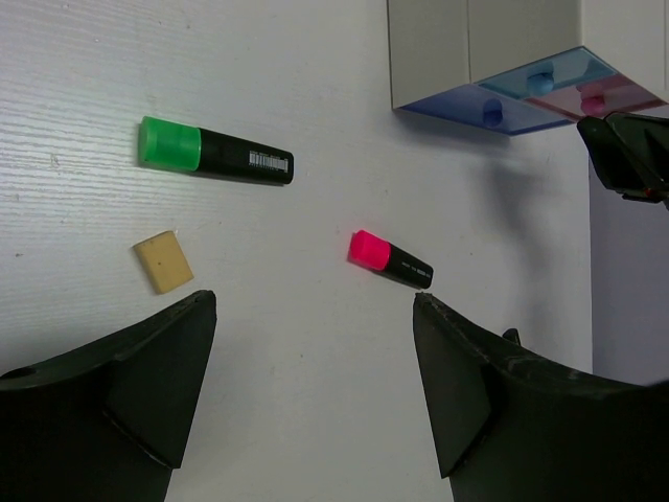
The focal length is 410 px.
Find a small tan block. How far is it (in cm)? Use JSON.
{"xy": [161, 255], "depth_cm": 23.9}
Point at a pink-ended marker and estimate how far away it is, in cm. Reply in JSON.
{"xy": [370, 251], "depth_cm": 34.3}
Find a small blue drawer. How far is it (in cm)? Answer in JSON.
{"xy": [575, 67], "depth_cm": 29.4}
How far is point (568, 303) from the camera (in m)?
0.645
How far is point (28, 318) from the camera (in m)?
0.209
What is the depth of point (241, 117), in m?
0.285
